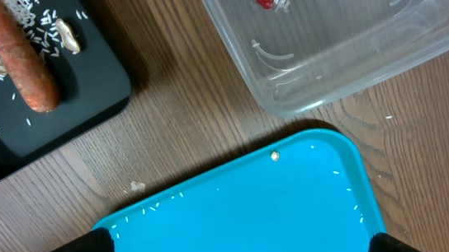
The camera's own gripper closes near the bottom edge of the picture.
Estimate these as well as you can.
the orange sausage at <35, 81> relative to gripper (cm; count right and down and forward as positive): (-17.0, -2.6, +14.8)
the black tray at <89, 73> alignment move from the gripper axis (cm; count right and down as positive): (-13.7, -2.8)
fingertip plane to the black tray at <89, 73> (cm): 17.4
